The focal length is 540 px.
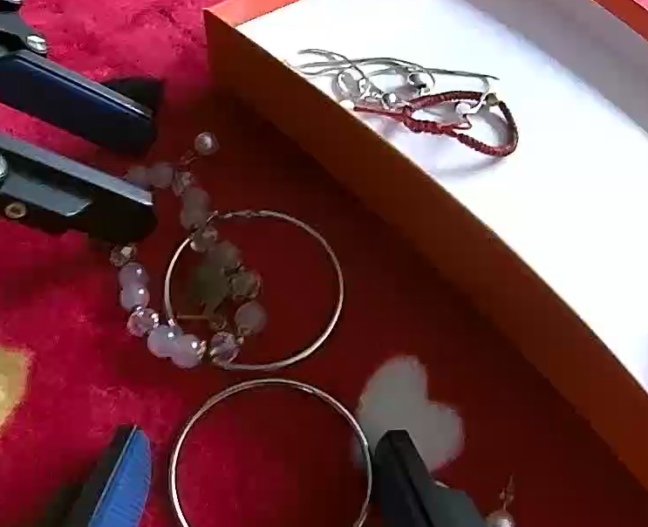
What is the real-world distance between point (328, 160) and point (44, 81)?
8.9 centimetres

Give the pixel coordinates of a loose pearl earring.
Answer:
[501, 515]

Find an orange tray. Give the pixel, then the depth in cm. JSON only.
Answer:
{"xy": [431, 227], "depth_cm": 14.3}

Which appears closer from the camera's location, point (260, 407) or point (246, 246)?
point (260, 407)

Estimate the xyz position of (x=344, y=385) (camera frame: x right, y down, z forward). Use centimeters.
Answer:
(0.6, 3.1, 13.5)

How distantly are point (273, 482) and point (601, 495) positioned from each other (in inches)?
3.60

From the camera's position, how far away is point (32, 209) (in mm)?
110

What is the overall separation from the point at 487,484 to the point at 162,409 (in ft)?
0.279

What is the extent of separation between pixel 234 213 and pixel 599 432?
123mm

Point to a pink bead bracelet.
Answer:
(169, 297)

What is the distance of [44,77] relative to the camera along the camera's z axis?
5.27 inches

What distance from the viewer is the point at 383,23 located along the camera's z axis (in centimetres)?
21.2

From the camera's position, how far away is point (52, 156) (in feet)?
0.377

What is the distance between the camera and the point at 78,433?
0.391 feet

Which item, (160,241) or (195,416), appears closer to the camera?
(195,416)

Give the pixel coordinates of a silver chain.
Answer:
(378, 74)

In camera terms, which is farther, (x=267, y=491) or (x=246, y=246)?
(x=246, y=246)

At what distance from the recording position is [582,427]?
0.134 m

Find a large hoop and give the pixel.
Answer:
[256,288]

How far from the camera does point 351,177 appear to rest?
0.159 metres

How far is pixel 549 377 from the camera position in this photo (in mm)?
137

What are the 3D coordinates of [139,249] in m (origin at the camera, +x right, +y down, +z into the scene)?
(-0.053, -0.004, 0.148)

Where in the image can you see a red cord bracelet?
[466,131]
